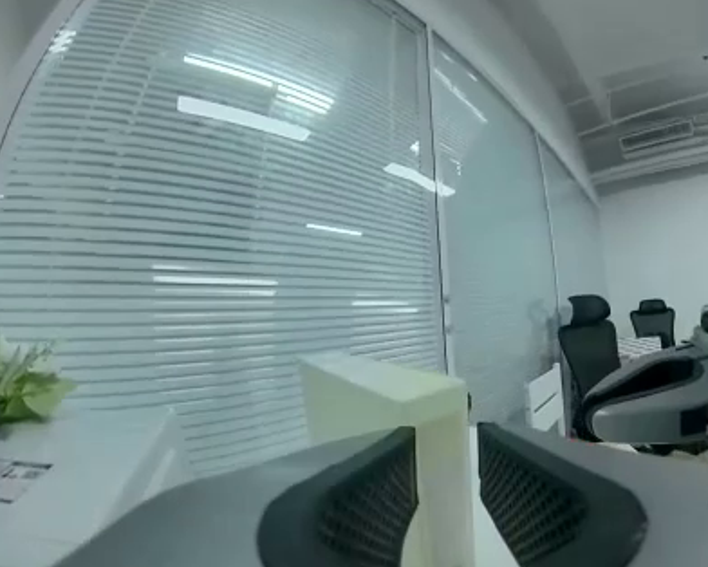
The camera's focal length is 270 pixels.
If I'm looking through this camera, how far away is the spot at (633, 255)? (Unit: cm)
228.8 cm.
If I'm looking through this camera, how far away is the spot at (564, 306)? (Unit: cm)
143.4 cm.
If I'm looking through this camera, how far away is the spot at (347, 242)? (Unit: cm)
69.7 cm.
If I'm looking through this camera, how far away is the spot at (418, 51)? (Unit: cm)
94.4 cm.
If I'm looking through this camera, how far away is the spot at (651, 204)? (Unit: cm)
207.8 cm.
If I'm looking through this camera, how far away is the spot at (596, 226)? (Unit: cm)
247.8 cm.
